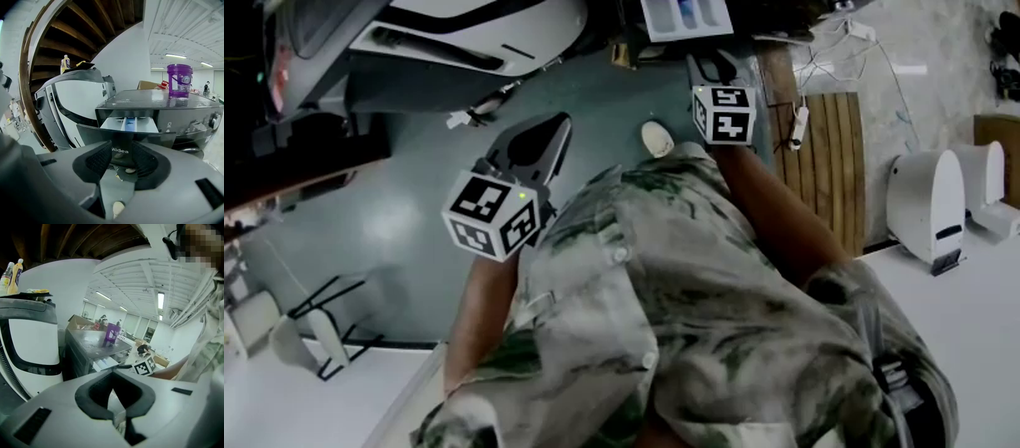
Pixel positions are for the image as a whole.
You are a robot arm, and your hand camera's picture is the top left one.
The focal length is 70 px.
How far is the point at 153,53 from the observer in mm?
2499

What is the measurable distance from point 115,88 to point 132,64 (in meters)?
0.682

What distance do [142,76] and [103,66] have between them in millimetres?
952

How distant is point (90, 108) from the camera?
0.459m

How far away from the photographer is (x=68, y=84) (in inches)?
14.71

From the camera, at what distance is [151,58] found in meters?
3.012

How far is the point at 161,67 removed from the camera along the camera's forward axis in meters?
3.537

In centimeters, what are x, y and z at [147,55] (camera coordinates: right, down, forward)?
(77.5, -132.1, 111.0)

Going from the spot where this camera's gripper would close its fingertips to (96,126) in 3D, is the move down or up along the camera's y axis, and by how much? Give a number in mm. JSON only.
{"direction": "down", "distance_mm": 61}

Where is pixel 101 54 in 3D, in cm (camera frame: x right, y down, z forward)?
(-29.8, -140.4, 132.4)

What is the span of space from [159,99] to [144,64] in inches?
60.49

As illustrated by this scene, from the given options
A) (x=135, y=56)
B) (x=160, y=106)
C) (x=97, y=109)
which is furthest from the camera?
(x=135, y=56)

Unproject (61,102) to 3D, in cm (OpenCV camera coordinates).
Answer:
(-35.4, -6.5, 40.8)

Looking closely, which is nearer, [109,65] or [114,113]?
[114,113]

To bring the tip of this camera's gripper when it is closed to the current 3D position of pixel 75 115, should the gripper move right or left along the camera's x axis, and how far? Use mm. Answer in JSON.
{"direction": "left", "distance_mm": 268}

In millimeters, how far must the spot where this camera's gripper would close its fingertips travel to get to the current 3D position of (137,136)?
34

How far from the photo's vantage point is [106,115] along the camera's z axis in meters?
0.224

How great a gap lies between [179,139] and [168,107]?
133 mm

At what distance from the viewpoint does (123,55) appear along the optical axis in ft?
4.015

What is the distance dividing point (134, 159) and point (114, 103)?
0.197m

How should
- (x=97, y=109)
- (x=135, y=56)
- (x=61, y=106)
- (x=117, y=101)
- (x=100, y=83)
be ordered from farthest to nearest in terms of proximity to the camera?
1. (x=135, y=56)
2. (x=100, y=83)
3. (x=61, y=106)
4. (x=117, y=101)
5. (x=97, y=109)

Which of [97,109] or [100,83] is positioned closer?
[97,109]

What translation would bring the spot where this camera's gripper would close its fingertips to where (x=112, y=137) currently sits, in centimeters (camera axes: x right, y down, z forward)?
(-0.9, -0.1, 1.5)

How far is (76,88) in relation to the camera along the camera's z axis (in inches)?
15.52

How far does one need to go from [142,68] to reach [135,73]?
22.1 centimetres

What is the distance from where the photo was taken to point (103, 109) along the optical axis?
0.221 m

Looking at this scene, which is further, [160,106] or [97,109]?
[97,109]
